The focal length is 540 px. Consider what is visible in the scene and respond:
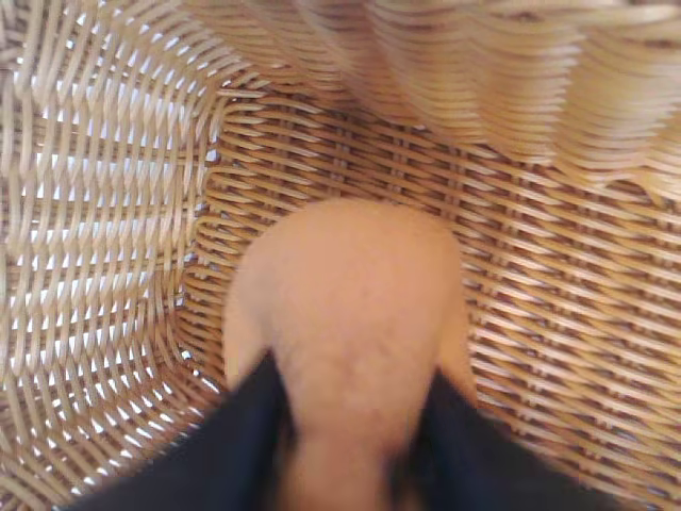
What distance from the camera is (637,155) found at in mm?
141

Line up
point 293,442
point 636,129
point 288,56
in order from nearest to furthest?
point 293,442
point 636,129
point 288,56

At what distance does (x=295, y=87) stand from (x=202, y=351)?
0.11 m

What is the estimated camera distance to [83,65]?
161mm

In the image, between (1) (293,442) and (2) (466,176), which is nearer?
(1) (293,442)

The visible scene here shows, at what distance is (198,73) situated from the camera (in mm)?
187

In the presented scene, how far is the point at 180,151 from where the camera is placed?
199 mm

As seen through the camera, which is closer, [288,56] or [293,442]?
[293,442]

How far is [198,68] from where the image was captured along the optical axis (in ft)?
0.61

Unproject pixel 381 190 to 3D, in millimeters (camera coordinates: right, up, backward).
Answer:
(12, 22, -184)

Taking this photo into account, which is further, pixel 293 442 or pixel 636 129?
pixel 636 129

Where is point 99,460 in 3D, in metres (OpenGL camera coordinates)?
(-0.084, -0.070, -0.185)

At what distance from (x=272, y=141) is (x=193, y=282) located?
0.215 feet

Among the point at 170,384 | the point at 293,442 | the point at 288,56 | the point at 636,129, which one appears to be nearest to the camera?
the point at 293,442

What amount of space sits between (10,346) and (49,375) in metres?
0.02

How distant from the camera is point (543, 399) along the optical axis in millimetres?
173

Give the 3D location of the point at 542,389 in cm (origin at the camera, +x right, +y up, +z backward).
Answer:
(6.3, -4.3, -17.4)

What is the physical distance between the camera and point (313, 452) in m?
0.08

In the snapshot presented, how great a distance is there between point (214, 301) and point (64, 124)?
0.272 ft

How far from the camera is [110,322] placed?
0.20m

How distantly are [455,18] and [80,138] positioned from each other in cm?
12.2

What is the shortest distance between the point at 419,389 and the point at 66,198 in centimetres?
13.8

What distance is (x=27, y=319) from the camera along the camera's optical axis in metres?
0.18
